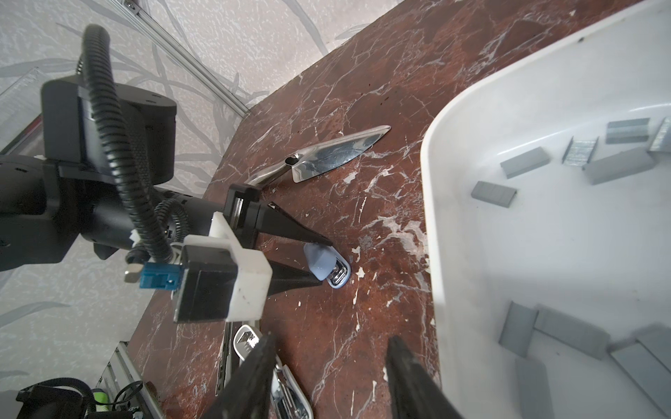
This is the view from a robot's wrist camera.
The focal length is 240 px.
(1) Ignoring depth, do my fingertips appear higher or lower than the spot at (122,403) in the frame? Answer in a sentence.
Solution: In the frame, the fingertips appear higher than the spot at (122,403).
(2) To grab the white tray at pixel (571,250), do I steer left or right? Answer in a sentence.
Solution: To line up with the white tray at pixel (571,250), the gripper must shift right.
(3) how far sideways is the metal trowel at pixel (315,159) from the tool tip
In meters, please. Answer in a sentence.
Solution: The off-center distance of the metal trowel at pixel (315,159) from the gripper centerline is 0.013 meters left.
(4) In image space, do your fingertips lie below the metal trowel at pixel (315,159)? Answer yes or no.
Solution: Yes.
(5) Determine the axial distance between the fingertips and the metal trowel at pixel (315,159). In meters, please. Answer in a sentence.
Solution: In the gripper's forward direction, the gap from the tips to the metal trowel at pixel (315,159) measures 0.288 meters.
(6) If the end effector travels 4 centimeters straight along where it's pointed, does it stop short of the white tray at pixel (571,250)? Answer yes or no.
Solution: Yes.
